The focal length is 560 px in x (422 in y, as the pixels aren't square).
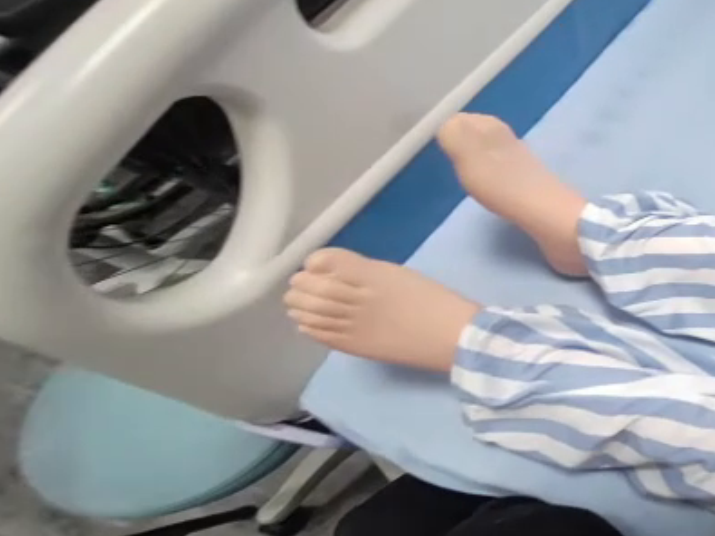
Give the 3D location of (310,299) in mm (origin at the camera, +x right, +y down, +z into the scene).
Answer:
(-21, 21, 344)

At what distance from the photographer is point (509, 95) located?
1.663ft

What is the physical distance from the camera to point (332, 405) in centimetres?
48.9

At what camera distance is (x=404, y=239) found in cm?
50.6

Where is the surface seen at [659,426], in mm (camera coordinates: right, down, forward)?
(153, 120, 285)

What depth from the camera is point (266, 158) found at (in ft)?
1.340

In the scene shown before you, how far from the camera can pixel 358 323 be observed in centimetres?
35.7

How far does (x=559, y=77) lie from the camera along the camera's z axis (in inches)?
21.11

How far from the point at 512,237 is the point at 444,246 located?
5.9 cm

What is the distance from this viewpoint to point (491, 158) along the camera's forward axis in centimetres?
35.9

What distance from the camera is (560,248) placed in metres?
0.392

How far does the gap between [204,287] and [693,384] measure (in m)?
0.307

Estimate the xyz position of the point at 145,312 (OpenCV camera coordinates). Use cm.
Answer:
(-10.6, 3.3, 42.0)

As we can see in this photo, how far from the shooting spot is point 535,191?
1.227ft
